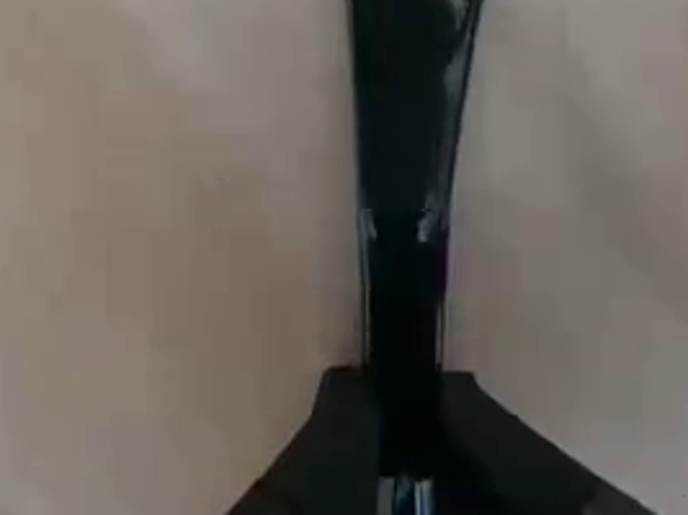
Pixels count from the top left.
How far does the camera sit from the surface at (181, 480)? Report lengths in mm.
Approximately 103 millimeters.
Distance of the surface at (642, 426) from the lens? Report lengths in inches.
The camera is 4.1 inches from the surface at (642, 426).
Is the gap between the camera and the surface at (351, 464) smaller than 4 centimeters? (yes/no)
No
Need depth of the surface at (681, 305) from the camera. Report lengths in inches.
Approximately 3.9 inches.
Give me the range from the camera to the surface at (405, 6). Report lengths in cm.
8.9 centimeters from the camera.
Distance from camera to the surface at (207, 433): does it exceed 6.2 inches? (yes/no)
No
